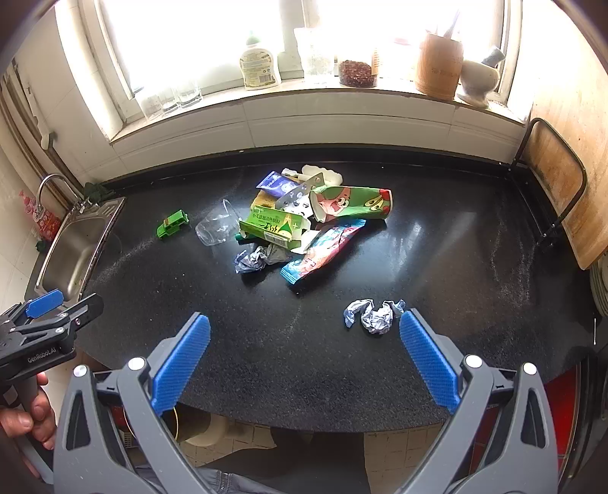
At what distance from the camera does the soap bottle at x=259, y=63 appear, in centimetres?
35.2
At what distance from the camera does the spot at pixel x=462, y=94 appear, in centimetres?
34.1
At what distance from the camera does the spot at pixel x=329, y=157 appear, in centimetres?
50.2
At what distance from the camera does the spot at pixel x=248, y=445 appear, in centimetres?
75.2
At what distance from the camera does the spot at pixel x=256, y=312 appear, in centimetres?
32.8
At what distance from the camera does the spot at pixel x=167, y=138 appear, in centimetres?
47.2
